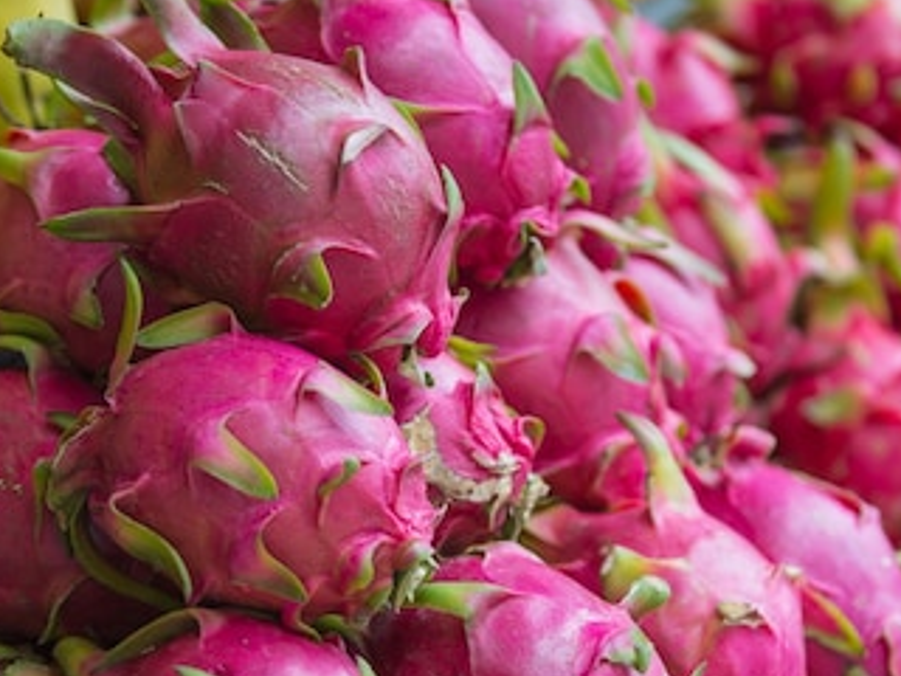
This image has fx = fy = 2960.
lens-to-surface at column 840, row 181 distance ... 131.8cm
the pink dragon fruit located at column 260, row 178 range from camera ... 87.9cm
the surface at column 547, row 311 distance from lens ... 98.6cm
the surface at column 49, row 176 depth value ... 91.7cm
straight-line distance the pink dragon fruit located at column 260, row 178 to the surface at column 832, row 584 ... 27.3cm
